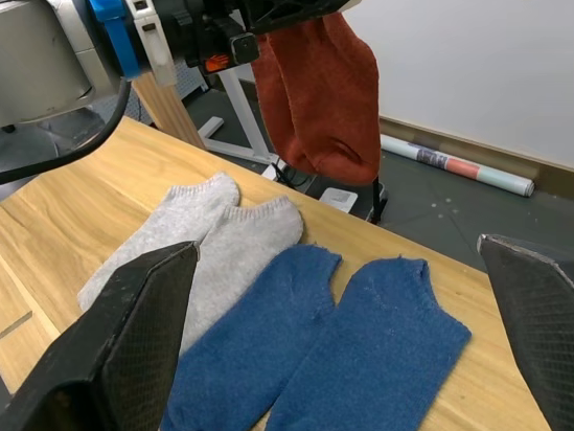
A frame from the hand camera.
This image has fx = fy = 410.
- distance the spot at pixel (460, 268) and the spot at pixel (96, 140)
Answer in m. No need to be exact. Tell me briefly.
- About 0.26 m.
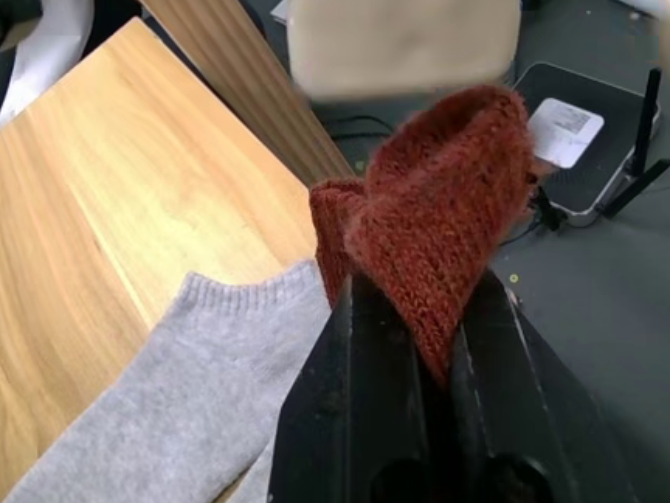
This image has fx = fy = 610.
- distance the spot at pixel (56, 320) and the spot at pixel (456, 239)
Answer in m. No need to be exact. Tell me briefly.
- About 0.31 m.
